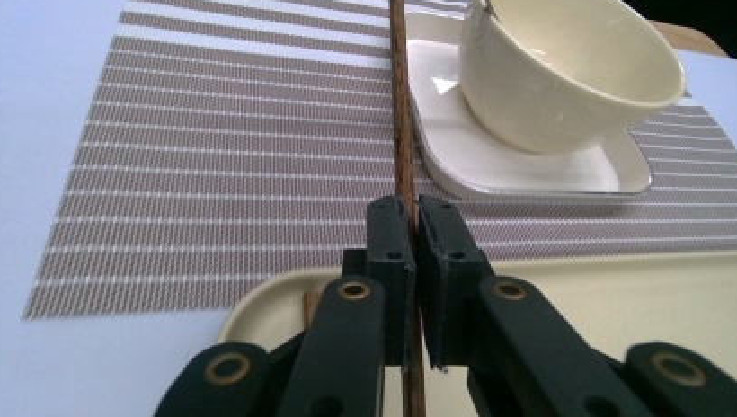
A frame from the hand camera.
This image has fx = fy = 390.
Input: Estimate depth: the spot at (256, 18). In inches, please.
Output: The spot at (256, 18) has a depth from the camera of 9.7 in.
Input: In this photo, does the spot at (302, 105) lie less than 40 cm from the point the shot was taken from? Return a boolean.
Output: True
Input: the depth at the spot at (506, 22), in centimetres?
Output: From the lens, the spot at (506, 22) is about 24.1 cm away.
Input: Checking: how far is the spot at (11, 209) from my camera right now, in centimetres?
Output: From the lens, the spot at (11, 209) is about 14.8 cm away.
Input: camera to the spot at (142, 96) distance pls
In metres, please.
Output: Relative to the camera, the spot at (142, 96) sits at a depth of 0.192 m.
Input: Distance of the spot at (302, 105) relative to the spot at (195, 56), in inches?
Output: Between the spot at (195, 56) and the spot at (302, 105), the distance is 2.6 in.
